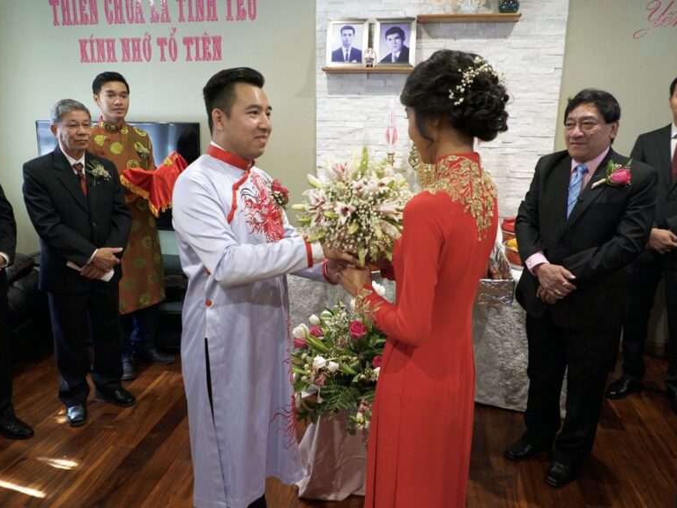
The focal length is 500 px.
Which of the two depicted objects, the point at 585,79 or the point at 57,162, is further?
the point at 585,79

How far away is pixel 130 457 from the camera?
2621 mm

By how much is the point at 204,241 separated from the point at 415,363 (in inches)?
29.9

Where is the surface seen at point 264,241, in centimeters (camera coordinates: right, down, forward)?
(-26, -4, 176)

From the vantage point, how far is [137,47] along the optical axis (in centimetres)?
424

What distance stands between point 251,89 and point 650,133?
2.79m

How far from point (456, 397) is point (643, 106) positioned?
3.30 metres

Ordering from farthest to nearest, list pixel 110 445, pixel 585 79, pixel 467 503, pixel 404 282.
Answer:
pixel 585 79, pixel 110 445, pixel 467 503, pixel 404 282

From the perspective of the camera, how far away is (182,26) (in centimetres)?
414

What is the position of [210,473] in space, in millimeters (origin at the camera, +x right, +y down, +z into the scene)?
(-463, 791, 1817)

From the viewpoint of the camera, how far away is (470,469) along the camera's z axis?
2.56 m

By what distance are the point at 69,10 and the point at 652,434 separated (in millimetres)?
5313

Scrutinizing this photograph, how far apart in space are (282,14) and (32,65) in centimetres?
233

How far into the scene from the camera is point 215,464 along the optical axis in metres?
1.80

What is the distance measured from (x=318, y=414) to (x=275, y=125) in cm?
276

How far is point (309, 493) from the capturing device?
2302 millimetres

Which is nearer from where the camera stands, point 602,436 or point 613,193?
point 613,193

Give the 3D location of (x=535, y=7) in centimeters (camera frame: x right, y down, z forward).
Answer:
(141, -176, 357)

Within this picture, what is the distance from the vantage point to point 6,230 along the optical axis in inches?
104

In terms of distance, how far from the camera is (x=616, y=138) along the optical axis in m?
3.72

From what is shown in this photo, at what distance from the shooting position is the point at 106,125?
330 cm

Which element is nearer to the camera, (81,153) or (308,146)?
(81,153)

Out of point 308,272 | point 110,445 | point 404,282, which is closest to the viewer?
point 404,282
